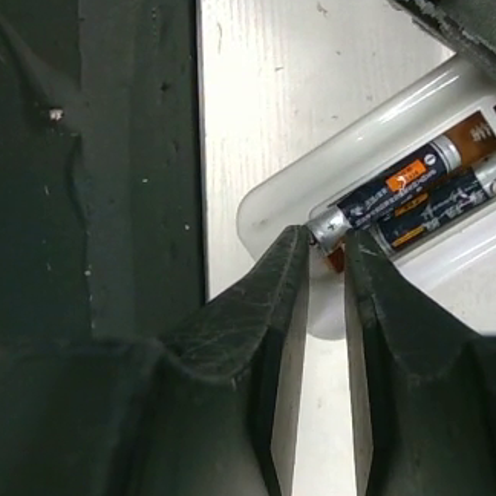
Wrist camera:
Under 6 cm from my fingertips to the battery located at (470, 140)? Return a boolean.
Answer:
true
